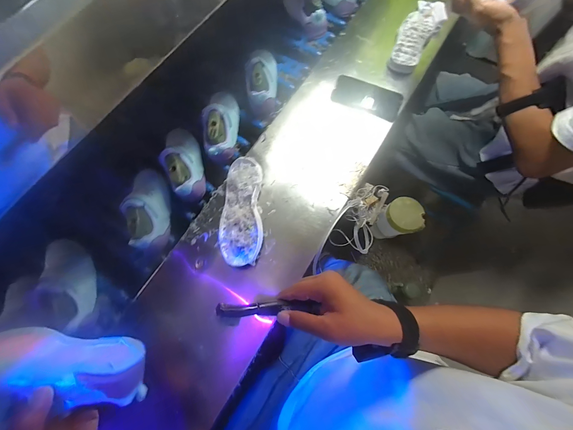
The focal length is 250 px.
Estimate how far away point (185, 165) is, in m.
0.513
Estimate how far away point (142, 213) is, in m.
0.473
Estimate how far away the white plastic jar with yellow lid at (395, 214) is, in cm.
55.9
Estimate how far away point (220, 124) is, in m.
0.529
